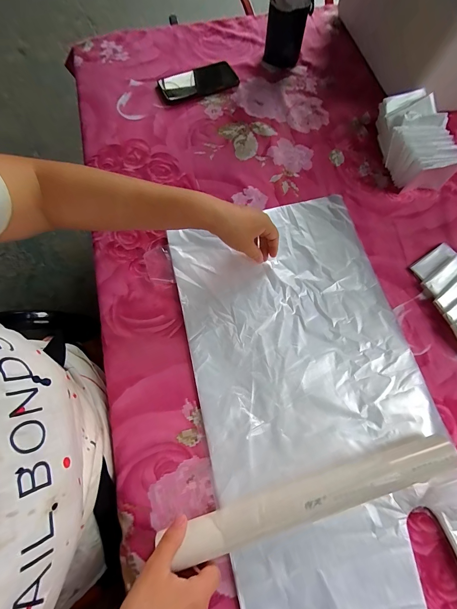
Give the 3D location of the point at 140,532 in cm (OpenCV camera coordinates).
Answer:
(-10.4, 26.9, 32.7)

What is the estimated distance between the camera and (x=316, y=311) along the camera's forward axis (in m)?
0.42

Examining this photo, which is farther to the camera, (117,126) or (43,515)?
(117,126)

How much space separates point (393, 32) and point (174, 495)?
0.91 meters

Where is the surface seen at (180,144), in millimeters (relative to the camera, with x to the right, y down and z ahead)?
(-91, -307, 530)

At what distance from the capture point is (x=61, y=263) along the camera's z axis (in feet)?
3.46

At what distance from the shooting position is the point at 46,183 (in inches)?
10.97

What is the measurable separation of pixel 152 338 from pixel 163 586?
0.27m

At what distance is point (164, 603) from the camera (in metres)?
0.25

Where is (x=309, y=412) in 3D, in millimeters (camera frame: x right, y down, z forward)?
(107, 144, 369)

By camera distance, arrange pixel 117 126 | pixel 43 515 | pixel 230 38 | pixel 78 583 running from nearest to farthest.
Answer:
pixel 43 515
pixel 78 583
pixel 117 126
pixel 230 38

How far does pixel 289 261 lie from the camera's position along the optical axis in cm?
45.0

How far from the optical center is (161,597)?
250mm

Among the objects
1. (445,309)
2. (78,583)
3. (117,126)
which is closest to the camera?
(78,583)

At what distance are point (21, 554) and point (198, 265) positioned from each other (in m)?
0.36

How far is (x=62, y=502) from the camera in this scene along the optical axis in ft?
0.72

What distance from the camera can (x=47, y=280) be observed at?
3.469 feet

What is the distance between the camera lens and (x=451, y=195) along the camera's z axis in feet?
1.65

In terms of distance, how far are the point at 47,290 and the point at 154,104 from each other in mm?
826

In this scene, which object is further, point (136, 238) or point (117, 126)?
point (117, 126)

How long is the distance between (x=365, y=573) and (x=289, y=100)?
0.77 metres

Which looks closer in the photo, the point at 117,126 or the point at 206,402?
the point at 206,402

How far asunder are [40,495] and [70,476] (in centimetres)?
2.6
